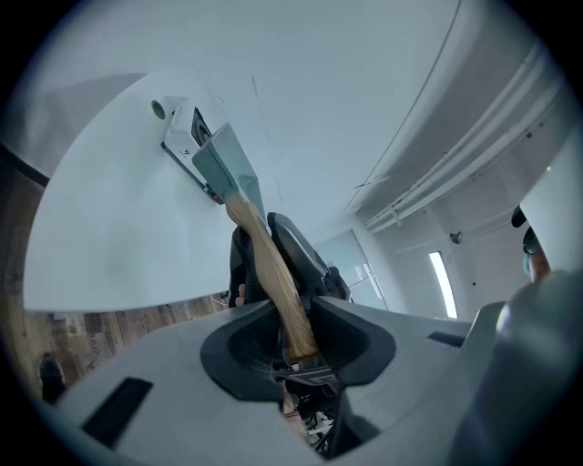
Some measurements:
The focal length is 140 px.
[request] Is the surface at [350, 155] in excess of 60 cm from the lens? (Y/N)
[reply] Y
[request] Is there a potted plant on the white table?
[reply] No, there isn't.
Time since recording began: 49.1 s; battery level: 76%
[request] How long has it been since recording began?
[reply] 49.1 s
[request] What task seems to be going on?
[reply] Moving a flat-bladed tool over a table
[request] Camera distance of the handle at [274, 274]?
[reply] 10.3 cm
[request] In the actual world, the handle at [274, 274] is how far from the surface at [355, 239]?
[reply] 309.8 cm
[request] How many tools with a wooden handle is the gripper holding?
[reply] It is holding one tool with a wooden handle.
